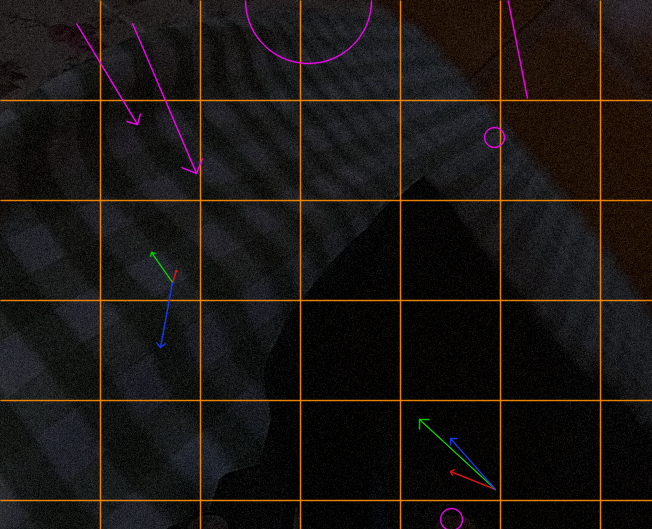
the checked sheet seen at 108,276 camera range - 15.0 centimetres
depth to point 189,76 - 21.4 centimetres
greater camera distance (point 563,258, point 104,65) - point 563,258
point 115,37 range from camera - 21.9 centimetres
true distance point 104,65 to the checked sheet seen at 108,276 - 7.9 centimetres
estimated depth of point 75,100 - 15.5 centimetres
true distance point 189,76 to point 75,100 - 6.9 centimetres
